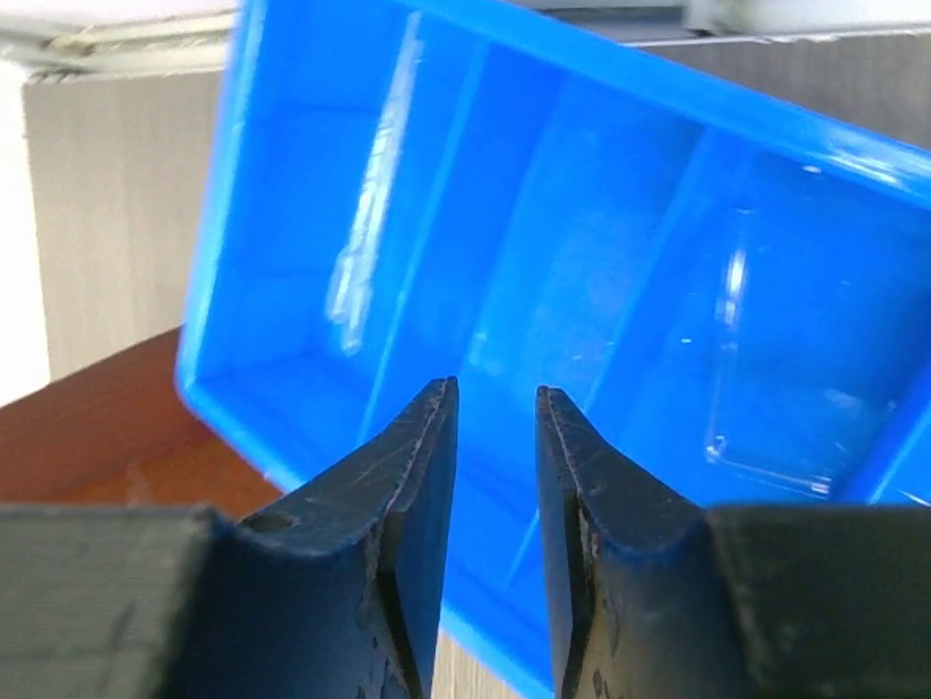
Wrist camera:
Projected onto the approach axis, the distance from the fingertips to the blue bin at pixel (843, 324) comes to 6.5 cm.
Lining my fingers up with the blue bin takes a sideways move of 11.8 cm to the right.
